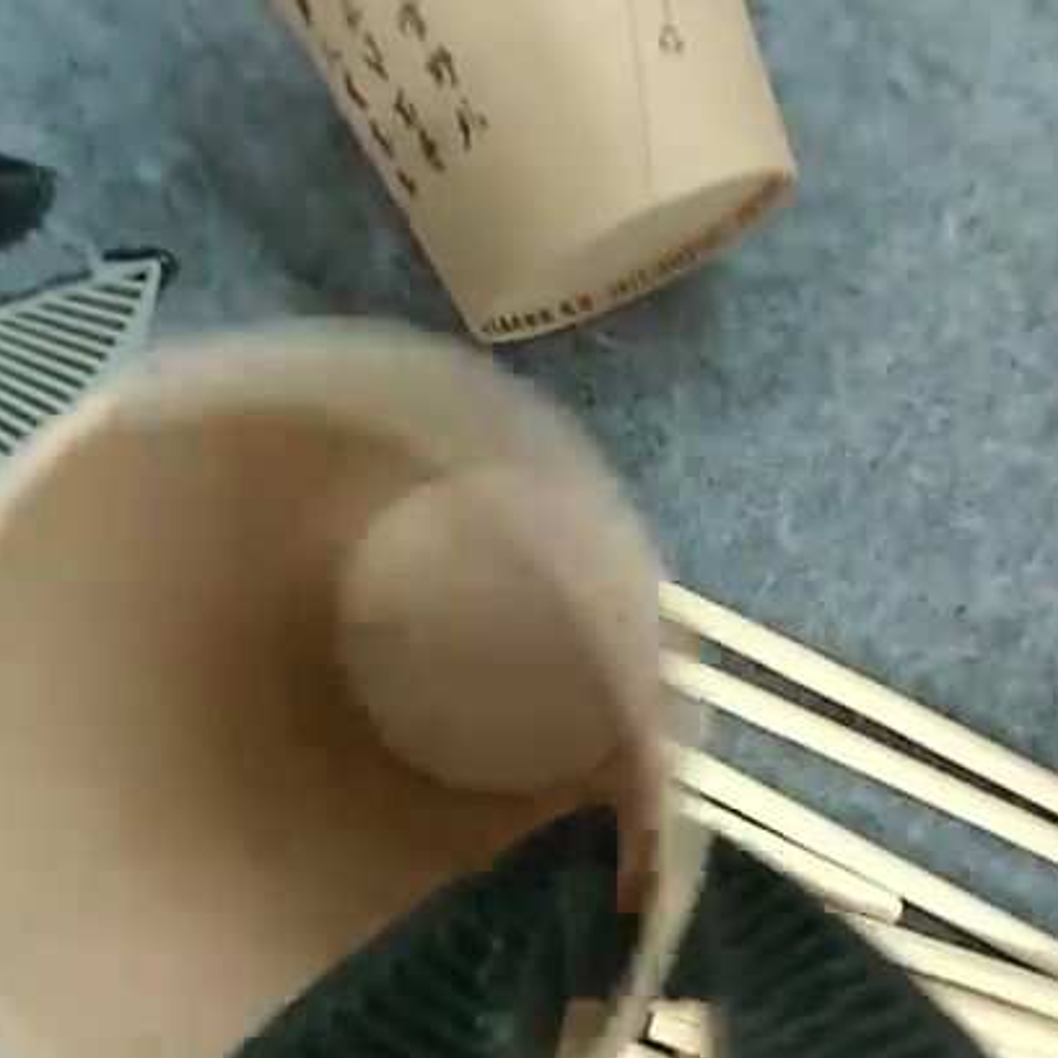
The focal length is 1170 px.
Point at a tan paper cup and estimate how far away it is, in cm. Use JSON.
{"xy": [569, 149], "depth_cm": 14.6}
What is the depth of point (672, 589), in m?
0.195
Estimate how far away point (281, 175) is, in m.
0.202
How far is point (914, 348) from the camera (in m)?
0.197
